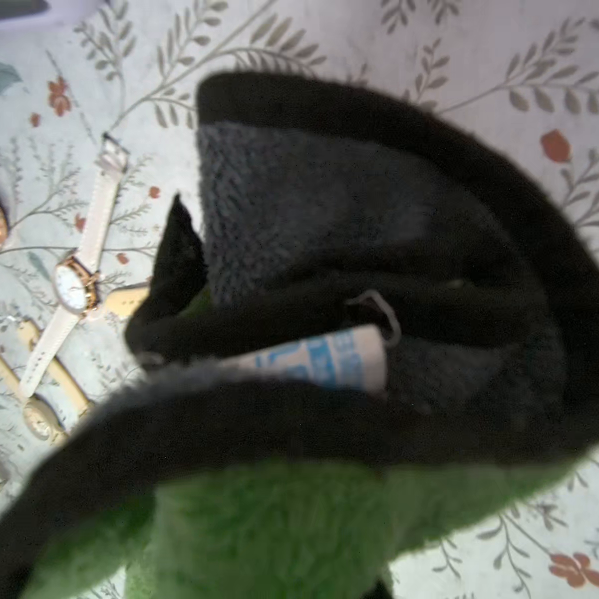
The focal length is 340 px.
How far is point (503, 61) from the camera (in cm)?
10.3
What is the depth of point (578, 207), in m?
0.107
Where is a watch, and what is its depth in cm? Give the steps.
Pixel: (78, 269)
Opposite edges: (59, 263), (98, 275)
Size in pixels = √((98 − 59)² + (275 − 263)²) = 41 px
Real size ≈ 2.4 cm
Depth = focal length × real size ÷ size in pixels = 340 × 2.4 ÷ 41 = 19.9 cm
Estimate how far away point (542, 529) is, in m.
0.143
